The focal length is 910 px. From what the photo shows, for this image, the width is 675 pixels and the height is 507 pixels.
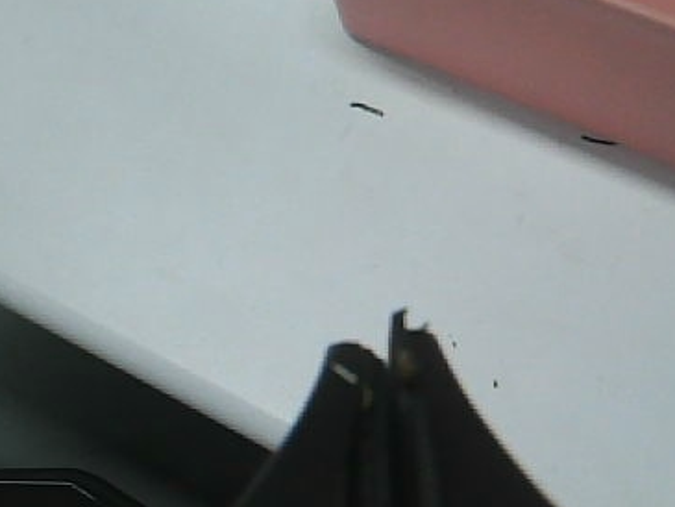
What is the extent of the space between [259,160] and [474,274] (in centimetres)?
10.1

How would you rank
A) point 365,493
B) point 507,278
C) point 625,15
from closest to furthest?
point 365,493 → point 625,15 → point 507,278

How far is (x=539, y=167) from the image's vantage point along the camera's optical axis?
0.371m

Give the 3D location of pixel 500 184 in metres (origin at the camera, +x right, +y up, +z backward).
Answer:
(0.067, 0.028, -0.370)

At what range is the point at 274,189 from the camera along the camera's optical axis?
37.5cm

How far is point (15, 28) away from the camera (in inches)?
16.12

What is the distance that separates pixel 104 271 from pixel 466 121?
160 millimetres

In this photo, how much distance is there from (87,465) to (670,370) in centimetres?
92.0

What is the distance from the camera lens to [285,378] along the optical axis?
35.0cm

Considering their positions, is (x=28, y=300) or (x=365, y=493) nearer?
(x=365, y=493)

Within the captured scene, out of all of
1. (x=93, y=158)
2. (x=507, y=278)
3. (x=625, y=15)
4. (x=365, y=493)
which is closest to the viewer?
(x=365, y=493)

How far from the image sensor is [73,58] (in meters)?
0.402

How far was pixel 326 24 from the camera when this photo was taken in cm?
40.1

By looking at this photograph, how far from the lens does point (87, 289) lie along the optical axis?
36.6 centimetres

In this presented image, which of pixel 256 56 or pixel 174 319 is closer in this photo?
pixel 174 319

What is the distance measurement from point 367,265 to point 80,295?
0.371 ft

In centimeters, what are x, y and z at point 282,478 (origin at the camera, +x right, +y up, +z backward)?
(-0.5, -2.0, -8.3)

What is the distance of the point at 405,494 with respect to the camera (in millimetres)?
90

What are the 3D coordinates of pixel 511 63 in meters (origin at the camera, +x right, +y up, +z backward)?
(0.068, 0.074, -0.348)

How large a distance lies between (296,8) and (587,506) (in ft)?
0.779

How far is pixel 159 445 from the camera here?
1136mm

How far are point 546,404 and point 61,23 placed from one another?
26.6cm

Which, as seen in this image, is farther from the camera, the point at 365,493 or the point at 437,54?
the point at 437,54
